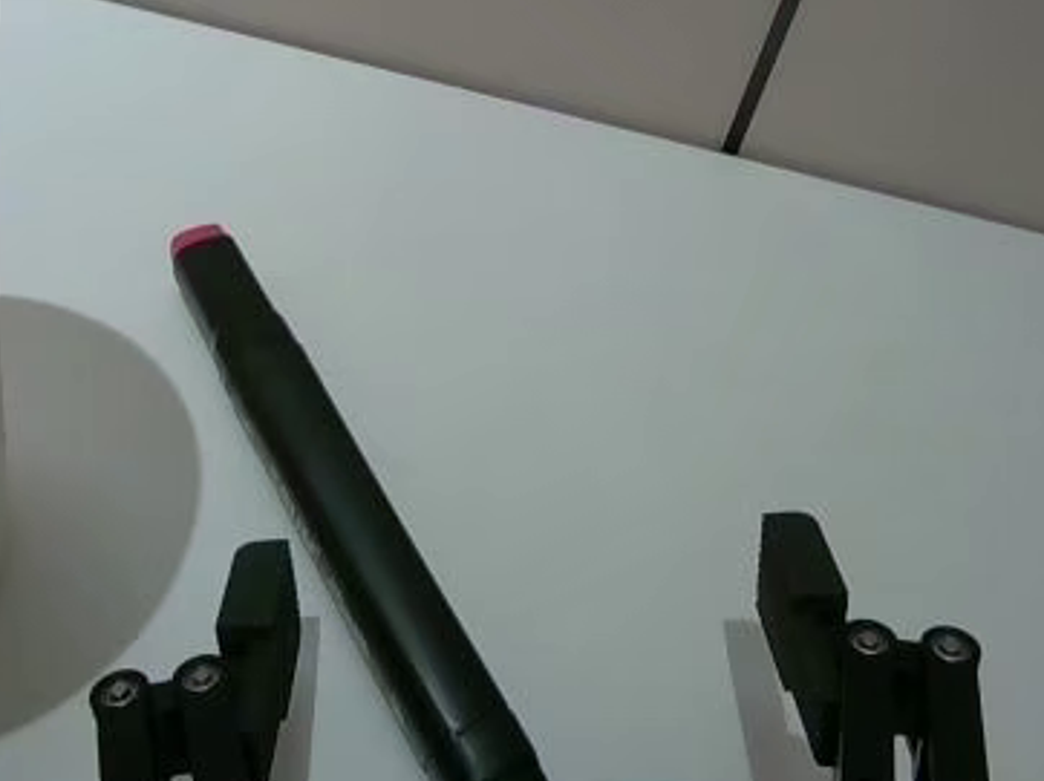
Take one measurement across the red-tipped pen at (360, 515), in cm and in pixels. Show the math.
Real span ~ 1.5 cm
Endpoints: (312, 543), (387, 500)
Apparent span = sqrt((387 - 312)**2 + (543 - 500)**2) = 86 px
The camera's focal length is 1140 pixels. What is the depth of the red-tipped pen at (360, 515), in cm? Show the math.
Distance from the camera = focal length * real span / apparent span = 1140 * 1.5 / 86 = 19.9 cm
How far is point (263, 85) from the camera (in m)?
0.290
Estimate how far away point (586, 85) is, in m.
0.304
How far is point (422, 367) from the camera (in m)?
0.245
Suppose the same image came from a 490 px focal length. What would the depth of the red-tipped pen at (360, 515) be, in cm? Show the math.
Distance from the camera = focal length * real span / apparent span = 490 * 1.5 / 86 = 8.5 cm
